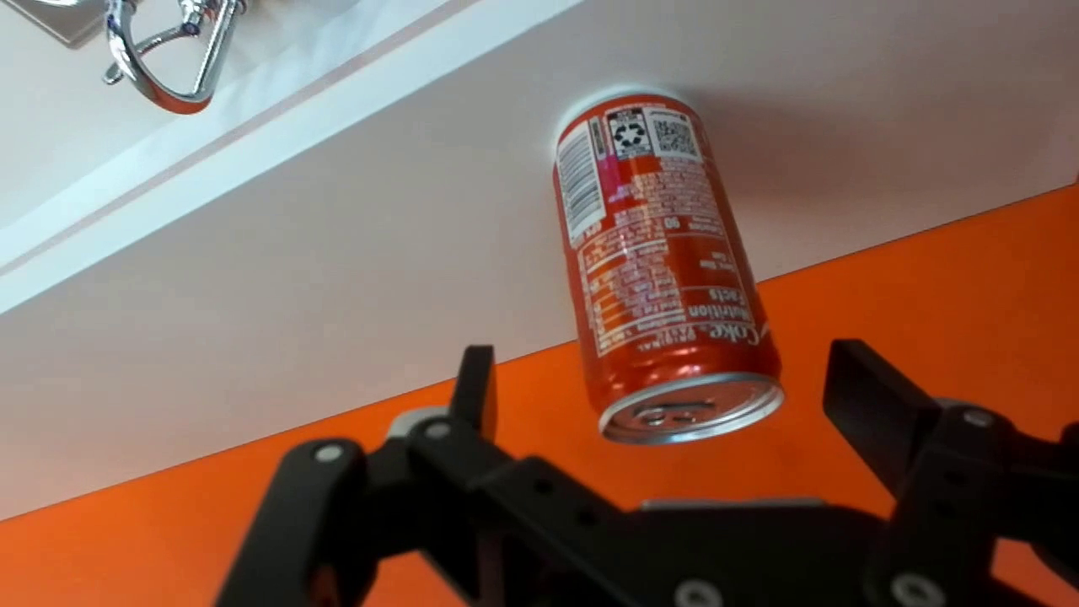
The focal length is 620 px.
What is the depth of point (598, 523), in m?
0.09
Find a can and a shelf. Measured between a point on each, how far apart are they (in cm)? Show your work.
Can: at (662, 244), depth ≈ 17.0 cm
Shelf: at (338, 244), depth ≈ 26.4 cm
Difference in the image plane ≈ 12.1 cm
Depth difference = 26.4 - 17.0 = 9.4 cm
Total distance = sqrt(difference in the image plane^2 + depth difference^2) = sqrt(12.1^2 + 9.4^2) = 15.3 cm
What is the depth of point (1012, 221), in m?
0.29
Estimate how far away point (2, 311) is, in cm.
28.5
